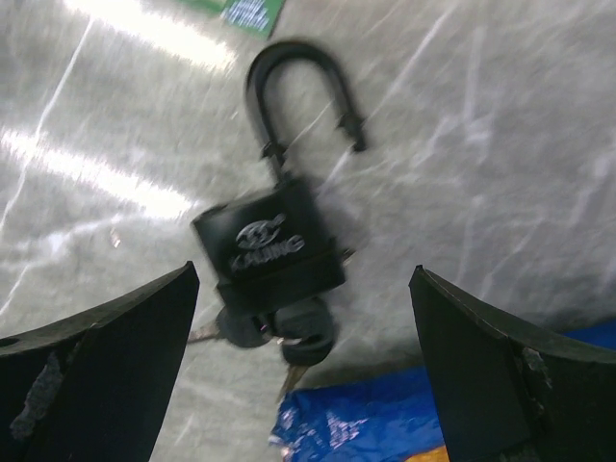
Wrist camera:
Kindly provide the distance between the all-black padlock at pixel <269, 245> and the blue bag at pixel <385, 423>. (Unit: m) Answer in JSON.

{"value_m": 0.10}

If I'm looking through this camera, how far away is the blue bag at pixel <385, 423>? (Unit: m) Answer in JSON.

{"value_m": 0.17}

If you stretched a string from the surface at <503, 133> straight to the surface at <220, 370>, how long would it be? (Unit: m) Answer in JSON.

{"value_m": 0.19}

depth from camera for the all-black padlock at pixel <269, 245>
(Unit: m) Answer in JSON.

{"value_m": 0.16}

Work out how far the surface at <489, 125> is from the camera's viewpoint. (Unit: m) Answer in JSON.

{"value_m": 0.16}

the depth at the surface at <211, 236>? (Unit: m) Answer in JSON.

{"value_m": 0.16}

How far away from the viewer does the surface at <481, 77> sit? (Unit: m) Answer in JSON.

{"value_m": 0.15}

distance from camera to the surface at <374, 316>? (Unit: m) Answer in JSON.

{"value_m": 0.20}

